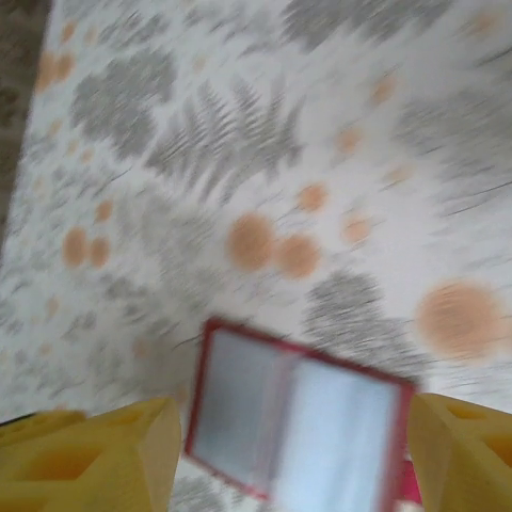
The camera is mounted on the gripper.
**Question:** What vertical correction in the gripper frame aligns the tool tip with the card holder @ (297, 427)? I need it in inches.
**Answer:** 5.4 inches down

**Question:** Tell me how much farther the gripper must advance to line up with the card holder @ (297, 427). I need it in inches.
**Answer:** 4.8 inches

